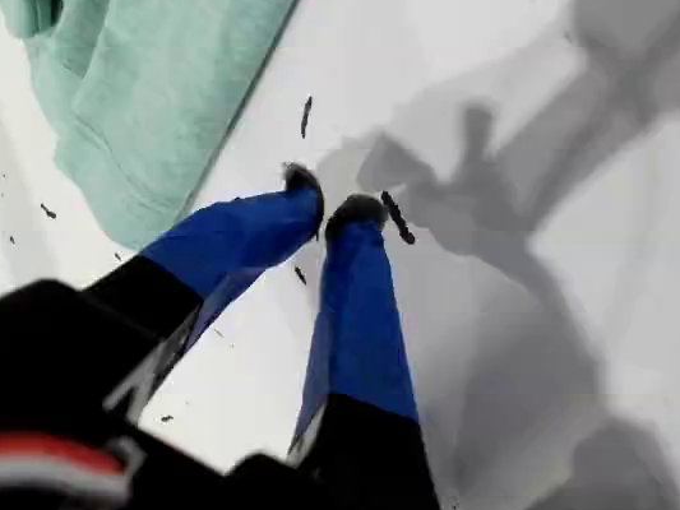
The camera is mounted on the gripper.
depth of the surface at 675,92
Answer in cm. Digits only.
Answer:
13.9
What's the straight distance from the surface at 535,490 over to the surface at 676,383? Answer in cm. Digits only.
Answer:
5.3
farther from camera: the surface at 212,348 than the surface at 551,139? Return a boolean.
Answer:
True
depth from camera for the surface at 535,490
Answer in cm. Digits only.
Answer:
18.2
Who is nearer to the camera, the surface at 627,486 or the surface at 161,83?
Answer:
surface at 627,486
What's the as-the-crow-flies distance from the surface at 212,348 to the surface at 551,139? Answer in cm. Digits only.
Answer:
15.4
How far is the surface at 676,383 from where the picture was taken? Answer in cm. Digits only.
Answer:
15.3
